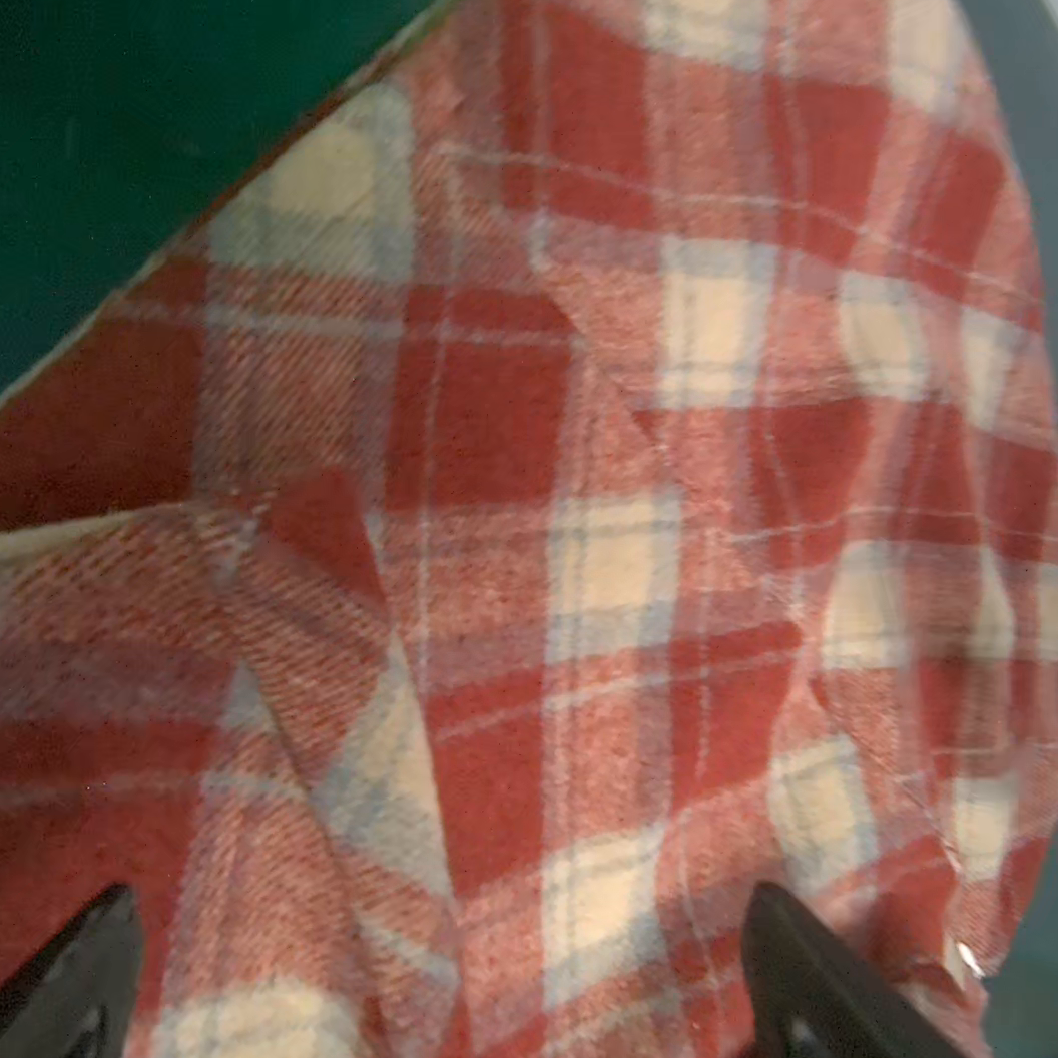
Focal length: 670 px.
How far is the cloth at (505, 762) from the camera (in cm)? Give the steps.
Physical size ≈ 26.4 cm
Endpoints: (107, 301), (748, 1043)
Size in pixels = sqrt((748 - 107)^2 + (1043 - 301)^2) = 981 px
Depth = focal length * physical size / size in pixels = 670 * 26.4 / 981 = 18.0 cm
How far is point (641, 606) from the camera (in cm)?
19.0
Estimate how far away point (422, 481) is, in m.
0.161
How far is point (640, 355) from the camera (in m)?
0.185
